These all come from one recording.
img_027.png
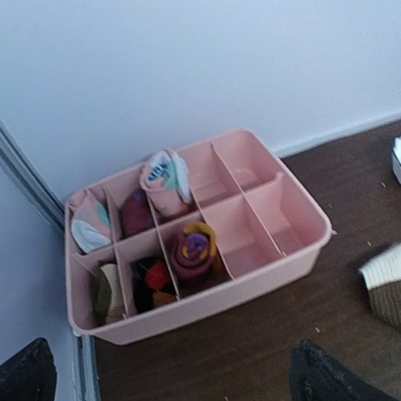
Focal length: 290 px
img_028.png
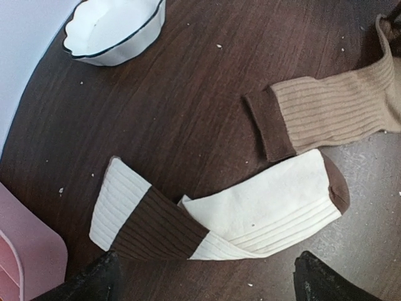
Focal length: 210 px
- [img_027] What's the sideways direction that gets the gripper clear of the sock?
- Right.
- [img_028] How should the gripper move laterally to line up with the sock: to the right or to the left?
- Right.
